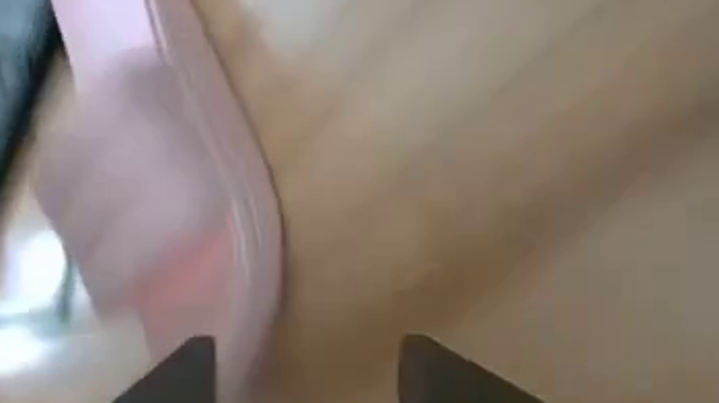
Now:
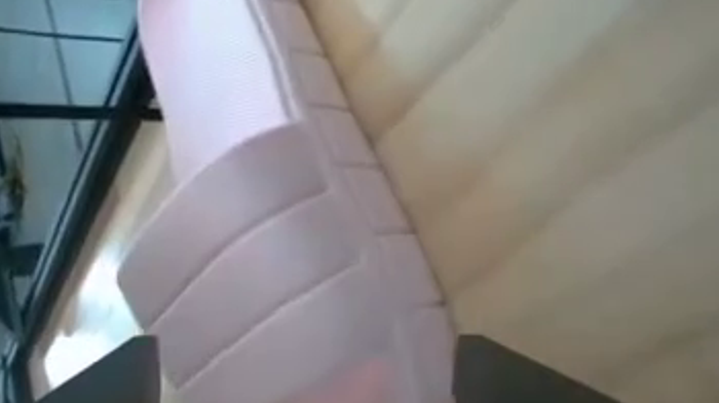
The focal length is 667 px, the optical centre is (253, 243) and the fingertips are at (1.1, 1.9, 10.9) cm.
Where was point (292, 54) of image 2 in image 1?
out of view
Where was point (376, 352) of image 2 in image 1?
[222, 229]
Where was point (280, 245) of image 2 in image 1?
[155, 158]
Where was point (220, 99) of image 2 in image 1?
[109, 25]
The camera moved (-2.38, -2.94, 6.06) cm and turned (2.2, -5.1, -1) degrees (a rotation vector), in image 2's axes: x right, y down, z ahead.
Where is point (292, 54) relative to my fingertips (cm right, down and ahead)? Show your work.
Same point in image 1: out of view, so can't triangulate
Depth by eye ≈ 22.6 cm
Right of the camera = (x − centre x) × depth ÷ focal length = (292 − 253) × 22.6 ÷ 667 = 1.3 cm
Down from the camera = (y − centre y) × depth ÷ focal length = (54 − 243) × 22.6 ÷ 667 = -6.4 cm
Offset = (right, down, depth) − fingertips = (1.3, -6.4, 22.6) − (1.1, 1.9, 10.9) = (0.2, -8.3, 11.7) cm
If I closed now, would that point be between the fingertips? no
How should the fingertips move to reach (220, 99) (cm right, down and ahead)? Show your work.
Same point in image 1: (109, 25)
Lens distortion: small
Without the rotation = (109, 25) rotated by (-2.2, 5.1, 1) degrees = (175, 54)
Shift in x = 175 − 220 = -45 px
Pixels from centre = 175 − 253 = -78 px
Depth = (focal length × move right − pixels from centre × move ahead) ÷ shift = (667 × (-2.38) − (-78) × 6.06) ÷ (-45) = (-1587.46 − (-472.68)) ÷ (-45) = -1114.78 ÷ (-45) = 24.8 cm
Right of the camera = (x − centre x) × depth ÷ focal length = (220 − 253) × 24.8 ÷ 667 = -1.2 cm
Down from the camera = (y − centre y) × depth ÷ focal length = (99 − 243) × 24.8 ÷ 667 = -5.4 cm
Offset = (right, down, depth) − fingertips = (-1.2, -5.4, 24.8) − (1.1, 1.9, 10.9) = (-2.3, -7.3, 13.9) cm
If I closed now, would that point be between the fingertips? no
